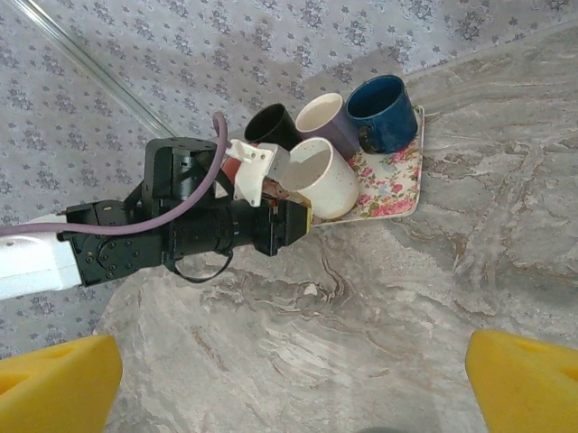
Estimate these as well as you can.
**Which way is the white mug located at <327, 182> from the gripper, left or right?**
right

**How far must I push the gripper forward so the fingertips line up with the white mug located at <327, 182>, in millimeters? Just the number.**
371

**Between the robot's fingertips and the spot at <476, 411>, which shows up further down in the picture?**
the spot at <476, 411>

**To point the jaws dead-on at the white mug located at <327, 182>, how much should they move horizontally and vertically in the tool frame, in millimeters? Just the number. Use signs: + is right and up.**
(49, -86)

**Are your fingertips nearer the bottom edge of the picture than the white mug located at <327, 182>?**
yes

